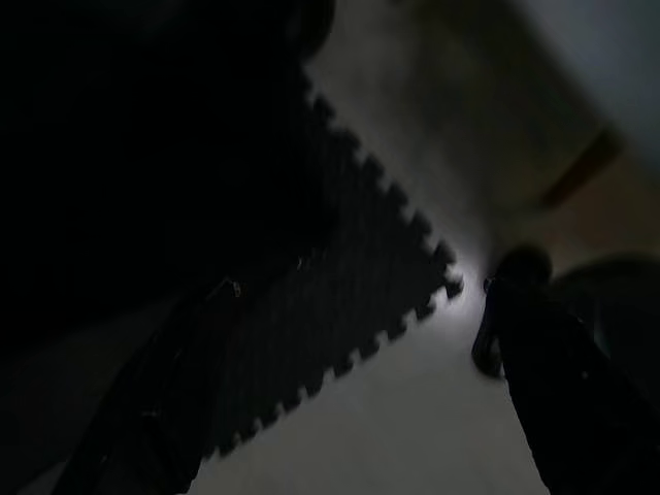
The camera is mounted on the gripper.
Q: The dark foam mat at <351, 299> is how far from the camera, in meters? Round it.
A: Its depth is about 0.65 meters.
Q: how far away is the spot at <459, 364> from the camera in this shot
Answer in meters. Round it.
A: About 0.61 meters from the camera.
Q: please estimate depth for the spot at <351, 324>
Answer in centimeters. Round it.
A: About 65 centimeters from the camera.
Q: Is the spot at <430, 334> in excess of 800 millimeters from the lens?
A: no
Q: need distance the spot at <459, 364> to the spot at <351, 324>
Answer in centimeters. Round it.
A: approx 17 centimeters
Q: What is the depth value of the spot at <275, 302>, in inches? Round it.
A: 27 inches, roughly.
